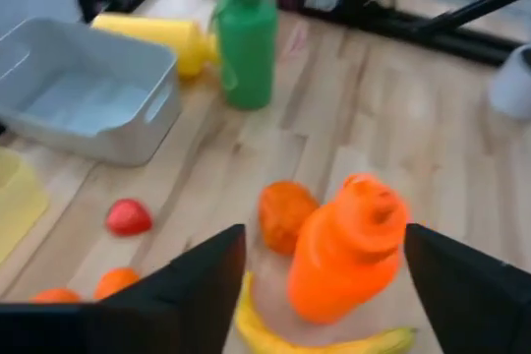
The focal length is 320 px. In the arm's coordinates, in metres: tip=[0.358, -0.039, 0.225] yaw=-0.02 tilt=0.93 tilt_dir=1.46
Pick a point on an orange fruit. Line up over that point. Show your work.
Orange fruit: at (120, 278)
Where the gripper would land: (280, 332)
Gap right in the image ≈ -0.150 m
Gap up in the image ≈ 0.038 m
Image right, in the arm's axes = (cos(yaw), sin(yaw)) = (cos(-0.02), sin(-0.02)) = (1.000, -0.020)
Image up, in the arm's axes = (-sin(yaw), cos(yaw)) = (0.020, 1.000)
Move = gap right × image right + gap up × image up = -0.150 × (1.000, -0.020) + 0.038 × (0.020, 1.000) = (-0.149, 0.041) m
New position = tip + move = (0.358, -0.039) + (-0.149, 0.041) = (0.209, 0.002) m
Length of the move = √((-0.149)² + 0.041²) = 0.155 m
Lined up already (within 0.02 m)? 0.155 ≥ 0.02, so no
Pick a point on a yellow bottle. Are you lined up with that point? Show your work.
Yellow bottle: at (174, 33)
Where the gripper would land: (280, 332)
Gap right in the image ≈ -0.160 m
Gap up in the image ≈ 0.353 m
Image right, in the arm's axes = (cos(yaw), sin(yaw)) = (cos(-0.02), sin(-0.02)) = (1.000, -0.020)
Image up, in the arm's axes = (-sin(yaw), cos(yaw)) = (0.020, 1.000)
Move = gap right × image right + gap up × image up = -0.160 × (1.000, -0.020) + 0.353 × (0.020, 1.000) = (-0.153, 0.356) m
New position = tip + move = (0.358, -0.039) + (-0.153, 0.356) = (0.205, 0.317) m
Length of the move = √((-0.153)² + 0.356²) = 0.387 m
Lined up (within 0.02 m)? 0.387 ≥ 0.02, so no
